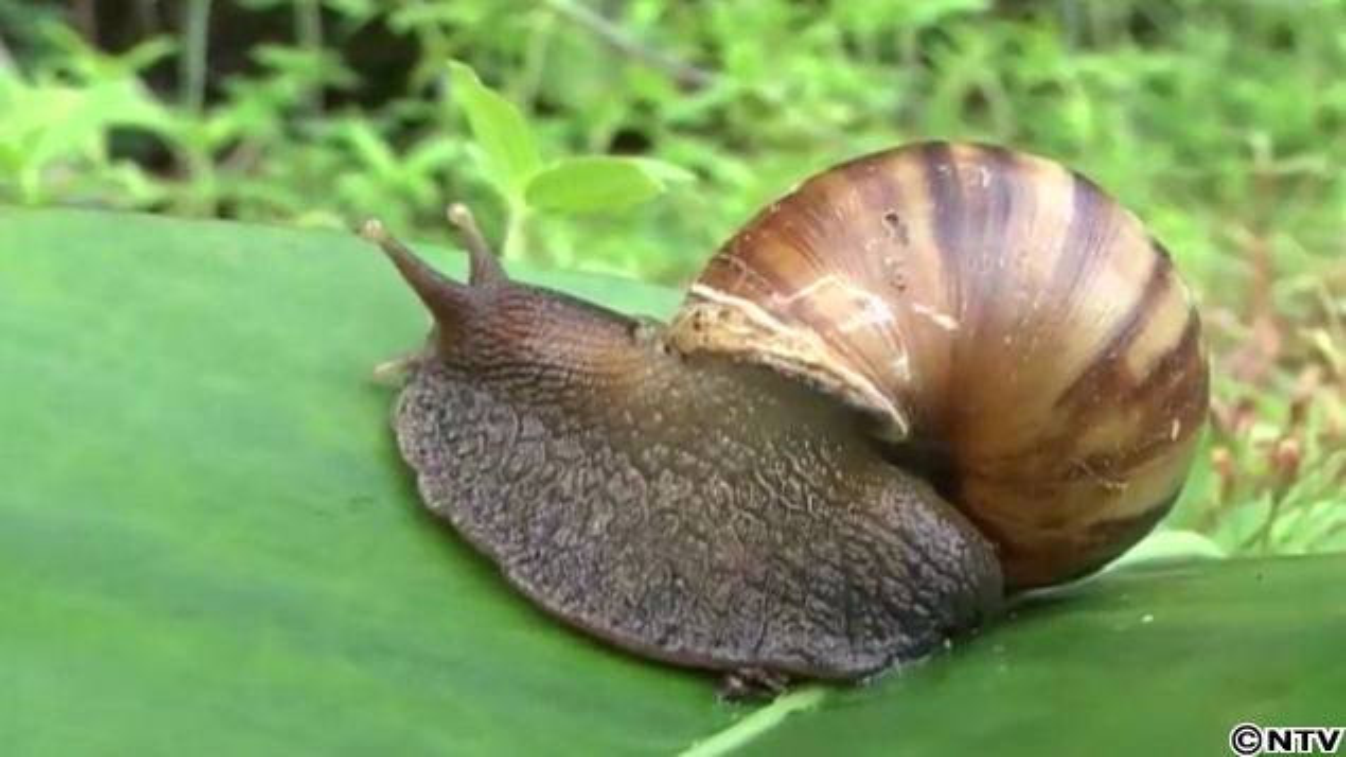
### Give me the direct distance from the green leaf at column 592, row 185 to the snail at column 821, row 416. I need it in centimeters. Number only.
4.4

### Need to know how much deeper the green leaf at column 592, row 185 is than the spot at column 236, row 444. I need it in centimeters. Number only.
5.0

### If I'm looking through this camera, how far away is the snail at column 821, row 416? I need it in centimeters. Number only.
24.9

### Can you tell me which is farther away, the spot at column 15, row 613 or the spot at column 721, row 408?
spot at column 721, row 408

